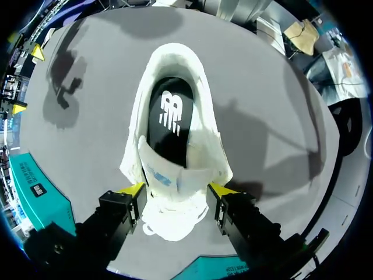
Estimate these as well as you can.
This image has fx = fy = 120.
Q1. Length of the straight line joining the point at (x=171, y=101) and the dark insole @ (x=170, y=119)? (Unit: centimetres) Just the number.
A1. 2.5

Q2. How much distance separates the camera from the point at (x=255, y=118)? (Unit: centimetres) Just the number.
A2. 20.4

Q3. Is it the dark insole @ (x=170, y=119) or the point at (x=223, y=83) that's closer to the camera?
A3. dark insole @ (x=170, y=119)

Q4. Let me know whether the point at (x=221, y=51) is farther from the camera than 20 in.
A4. no

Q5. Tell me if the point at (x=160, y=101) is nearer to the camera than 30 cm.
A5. yes

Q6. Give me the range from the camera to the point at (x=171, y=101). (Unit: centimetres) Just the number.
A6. 16.2

